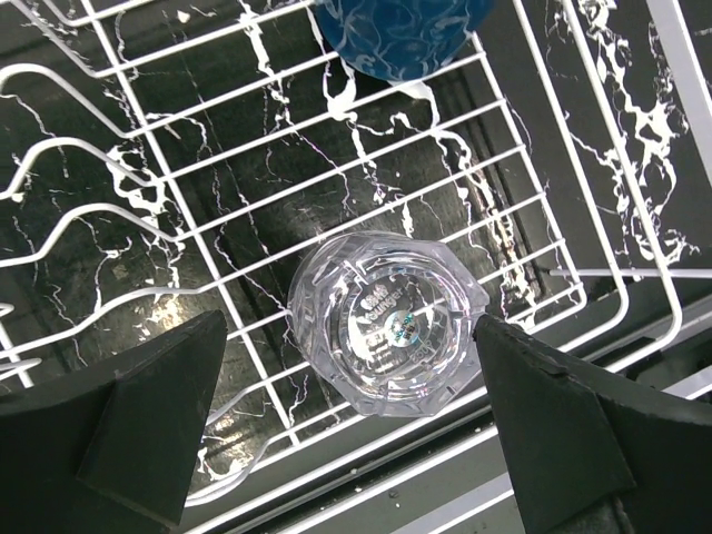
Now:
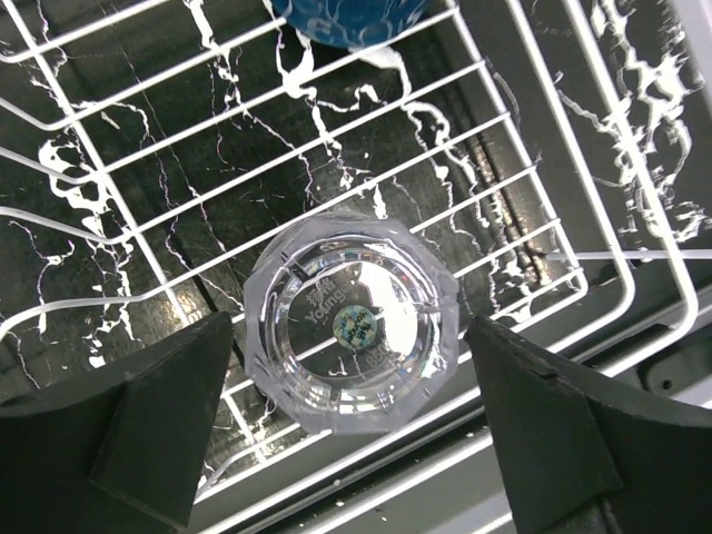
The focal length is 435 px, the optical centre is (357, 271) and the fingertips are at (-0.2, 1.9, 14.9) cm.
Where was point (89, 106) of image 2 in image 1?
[156, 118]
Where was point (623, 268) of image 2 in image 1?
[619, 284]
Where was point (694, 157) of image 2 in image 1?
[678, 192]
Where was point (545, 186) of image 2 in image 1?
[553, 210]
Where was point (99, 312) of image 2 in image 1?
[150, 303]
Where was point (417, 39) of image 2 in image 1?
[447, 77]
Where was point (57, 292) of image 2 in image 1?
[113, 283]
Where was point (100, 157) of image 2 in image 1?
[168, 164]
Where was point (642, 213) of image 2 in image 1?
[634, 237]
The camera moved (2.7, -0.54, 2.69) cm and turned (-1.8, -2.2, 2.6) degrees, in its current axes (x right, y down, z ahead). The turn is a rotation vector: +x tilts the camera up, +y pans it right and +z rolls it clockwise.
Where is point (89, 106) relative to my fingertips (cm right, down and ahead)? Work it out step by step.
In image 1: (156, 118)
Lens distortion: small
Without the rotation = (156, 118) rotated by (1.8, 2.2, -2.6) degrees = (167, 114)
Parallax in x = 167 - 89 = 78 px
Pixels from centre = 167 - 357 = -190 px
Depth = (focal length * move right - pixels from centre * move ahead) / parallax = (435 * 2.7 - (-190) * 2.69) / 78 = (1174.5 - (-511.1)) / 78 = 1685.6 / 78 = 21.6 cm
Right of the camera: about -13.5 cm
Down from the camera: about -8.3 cm
Offset = (right, down, depth) - fingertips = (-13.5, -8.3, 21.6) - (-0.2, 1.9, 14.9) = (-13.3, -10.2, 6.7) cm
Would closing now pinch that exact spot? no
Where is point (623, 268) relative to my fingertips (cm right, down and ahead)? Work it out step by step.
In image 1: (619, 284)
Lens distortion: small
Without the rotation = (619, 284) rotated by (1.8, 2.2, -2.6) degrees = (642, 258)
Parallax in x = 642 - 623 = 19 px
Pixels from centre = 642 - 357 = 285 px
Depth = (focal length * move right - pixels from centre * move ahead) / parallax = (435 * 2.7 - 285 * 2.69) / 19 = (1174.5 - 766.65) / 19 = 407.85 / 19 = 21.5 cm
Right of the camera = (x - centre x) * depth / focal length = (623 - 357) * 21.5 / 435 = 13.1 cm
Down from the camera = (y - centre y) * depth / focal length = (268 - 271) * 21.5 / 435 = -0.1 cm
Offset = (right, down, depth) - fingertips = (13.1, -0.1, 21.5) - (-0.2, 1.9, 14.9) = (13.3, -2.0, 6.6) cm
Would closing now pinch that exact spot? no
